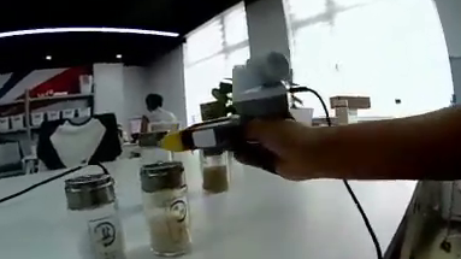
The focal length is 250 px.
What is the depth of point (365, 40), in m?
1.862
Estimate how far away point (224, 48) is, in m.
3.480
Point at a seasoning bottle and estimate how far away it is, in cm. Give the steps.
Pixel: (164, 188)
Edge pixels: (144, 211), (187, 206)
Size in the image = √((187 - 144)² + (211 - 206)²) = 43 px
Actual size ≈ 4.2 cm
Depth = focal length · actual size / size in the image = 250 · 4.2 / 43 = 24.4 cm
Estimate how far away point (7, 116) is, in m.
3.656
